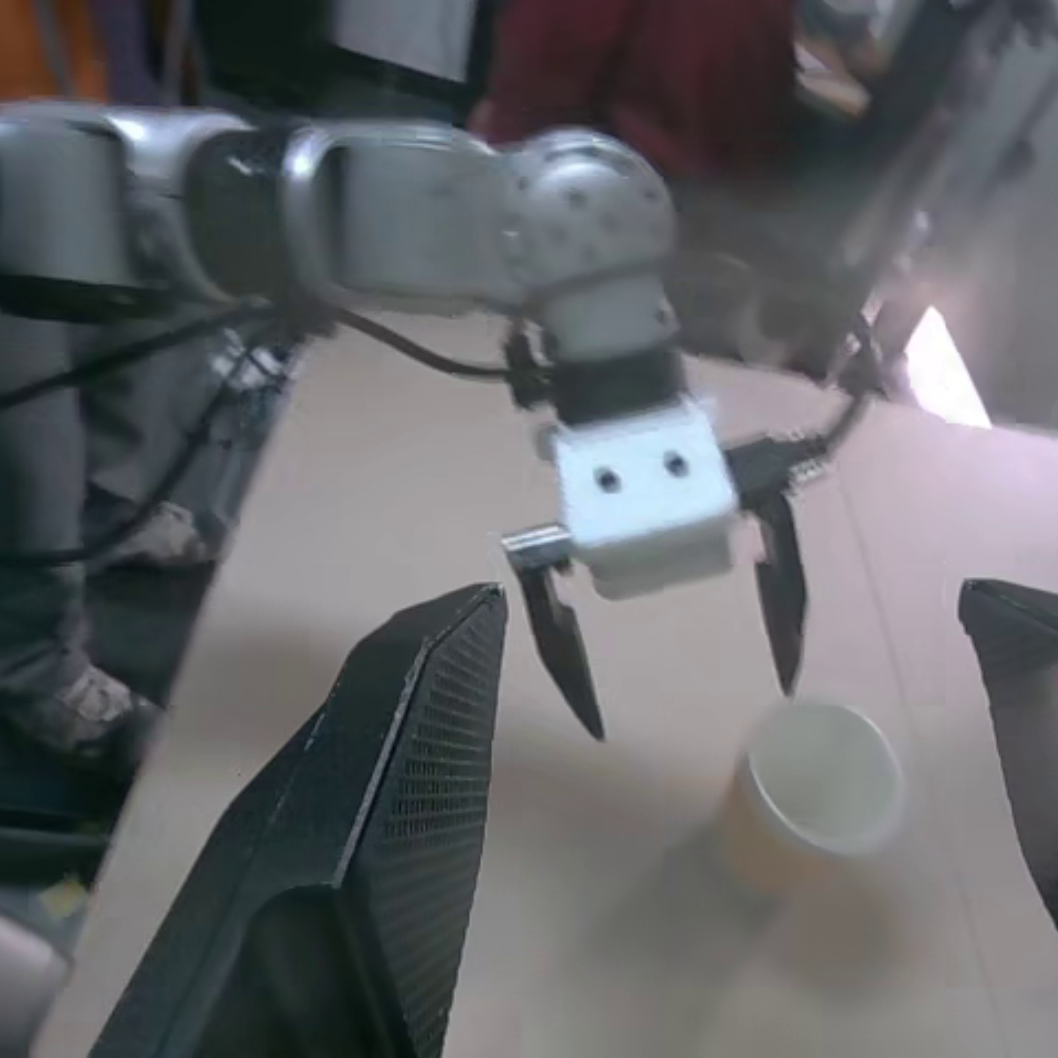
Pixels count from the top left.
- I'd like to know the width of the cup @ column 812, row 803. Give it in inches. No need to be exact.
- 4 in.
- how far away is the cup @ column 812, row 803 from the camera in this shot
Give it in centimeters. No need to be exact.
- 43 cm.
